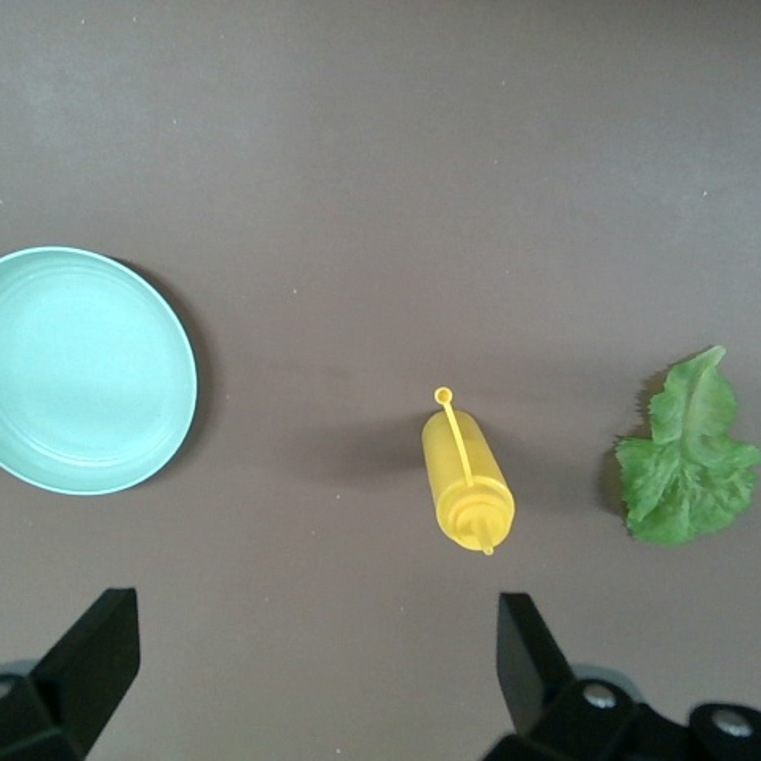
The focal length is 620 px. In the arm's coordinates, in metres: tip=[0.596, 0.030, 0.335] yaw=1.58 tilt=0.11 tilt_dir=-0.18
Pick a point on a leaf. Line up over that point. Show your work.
Leaf: at (685, 476)
Spot straight below the gripper: (354, 362)
Error right in the image ≈ 0.273 m
Error up in the image ≈ -0.099 m
Image right, in the arm's axes = (cos(yaw), sin(yaw)) = (cos(1.58), sin(1.58)) = (-0.009, 1.000)
Image up, in the arm's axes = (-sin(yaw), cos(yaw)) = (-1.000, -0.009)
Move = error right × image right + error up × image up = 0.273 × (-0.009, 1.000) + (-0.099) × (-1.000, -0.009) = (0.097, 0.274) m
New position = tip + move = (0.596, 0.030) + (0.097, 0.274) = (0.693, 0.304) m
Distance to move = √(0.097² + 0.274²) = 0.291 m
Lined up to begin with (within 0.02 m)? 0.291 ≥ 0.02, so no
